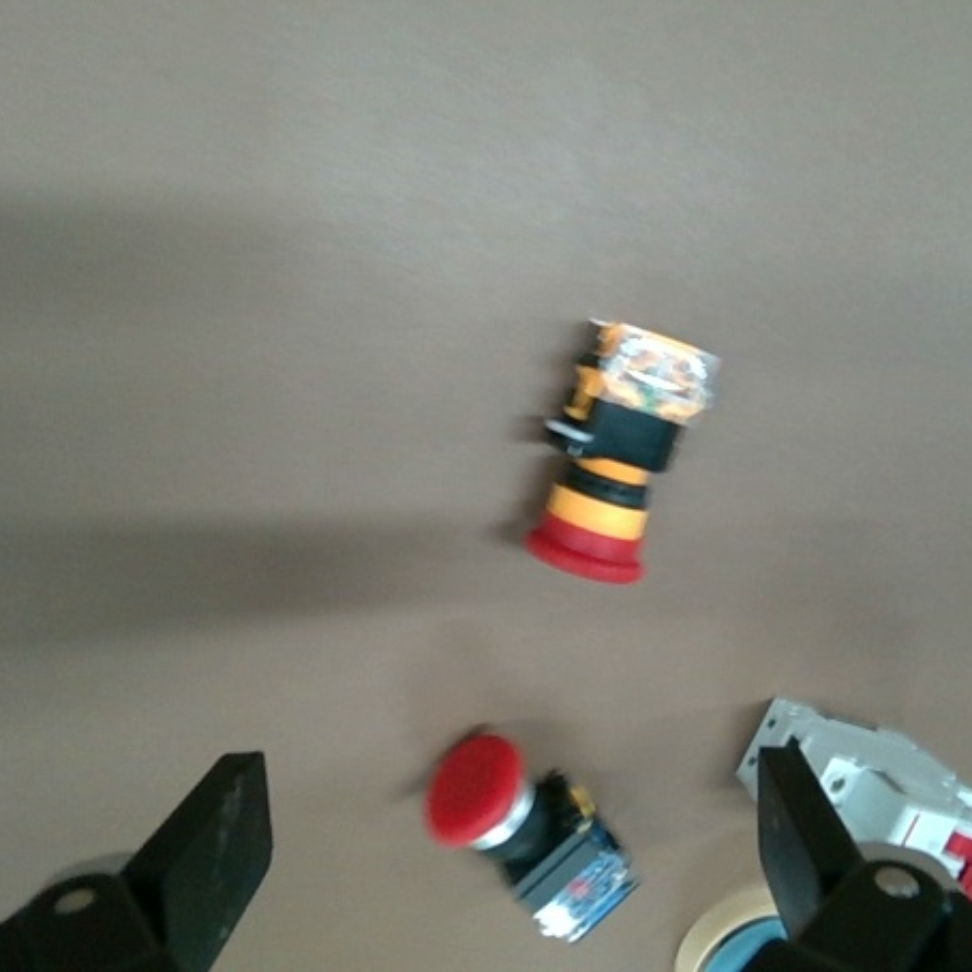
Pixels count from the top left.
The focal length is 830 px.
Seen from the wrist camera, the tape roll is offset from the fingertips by 8.9 cm to the right.
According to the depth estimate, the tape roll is 34.5 cm from the camera.
